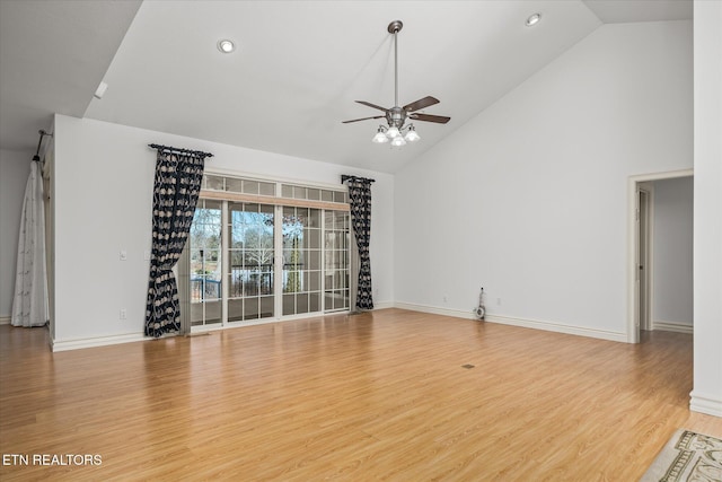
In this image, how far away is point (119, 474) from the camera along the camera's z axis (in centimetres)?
215

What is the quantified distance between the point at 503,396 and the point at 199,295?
14.9ft

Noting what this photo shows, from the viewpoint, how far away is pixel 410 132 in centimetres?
409

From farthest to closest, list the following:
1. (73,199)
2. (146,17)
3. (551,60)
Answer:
1. (551,60)
2. (73,199)
3. (146,17)

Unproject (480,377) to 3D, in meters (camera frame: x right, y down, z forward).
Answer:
(1.16, 1.33, 3.74)

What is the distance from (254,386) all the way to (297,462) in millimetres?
1414

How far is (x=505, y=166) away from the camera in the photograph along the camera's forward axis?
6.45 meters

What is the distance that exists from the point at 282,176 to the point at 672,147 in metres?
5.61

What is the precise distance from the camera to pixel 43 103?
4.41 meters

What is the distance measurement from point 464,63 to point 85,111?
197 inches

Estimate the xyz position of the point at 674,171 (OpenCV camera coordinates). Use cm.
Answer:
(391, -87, 478)

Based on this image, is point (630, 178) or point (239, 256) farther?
point (239, 256)

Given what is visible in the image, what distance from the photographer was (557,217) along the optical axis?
5801 mm

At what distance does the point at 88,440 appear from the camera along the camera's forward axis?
2.53 metres

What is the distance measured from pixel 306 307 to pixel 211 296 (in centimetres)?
178

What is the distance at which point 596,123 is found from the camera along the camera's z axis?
17.9ft

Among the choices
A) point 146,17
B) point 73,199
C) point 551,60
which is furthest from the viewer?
point 551,60

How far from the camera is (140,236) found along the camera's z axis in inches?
209

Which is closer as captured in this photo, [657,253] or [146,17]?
[146,17]

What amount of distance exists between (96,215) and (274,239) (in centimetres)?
258

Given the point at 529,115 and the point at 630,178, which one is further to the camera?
the point at 529,115

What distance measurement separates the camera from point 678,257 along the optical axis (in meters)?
5.75

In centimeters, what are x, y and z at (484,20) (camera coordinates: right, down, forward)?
(155, -276, 480)
